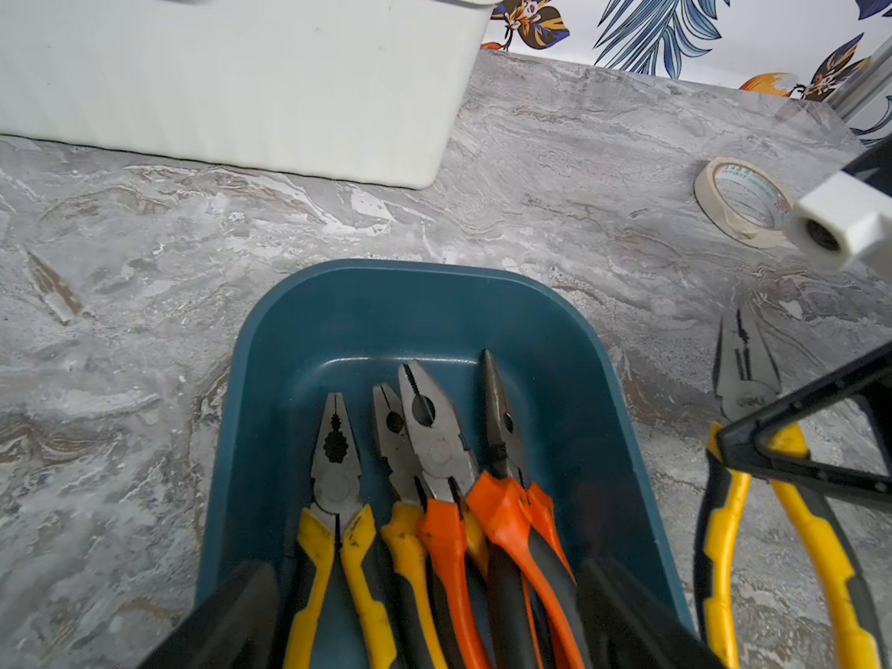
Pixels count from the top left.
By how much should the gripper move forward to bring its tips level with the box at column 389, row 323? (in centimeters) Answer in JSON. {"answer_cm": 14.3}
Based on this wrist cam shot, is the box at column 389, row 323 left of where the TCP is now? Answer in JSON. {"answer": true}
